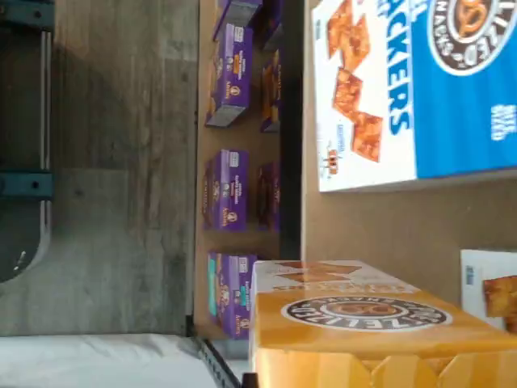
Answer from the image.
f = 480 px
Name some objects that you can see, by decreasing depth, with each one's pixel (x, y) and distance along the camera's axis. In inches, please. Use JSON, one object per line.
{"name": "purple snack box", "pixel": [271, 84], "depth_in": 38.0}
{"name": "purple snack box", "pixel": [272, 33], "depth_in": 38.0}
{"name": "purple snack box", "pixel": [268, 196], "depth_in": 37.1}
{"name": "purple snack box", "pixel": [231, 65], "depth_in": 32.7}
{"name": "purple snack box", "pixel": [229, 276], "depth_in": 32.2}
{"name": "purple snack box", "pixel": [225, 181], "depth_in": 32.1}
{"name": "blue and white cracker box", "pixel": [406, 91], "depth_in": 10.0}

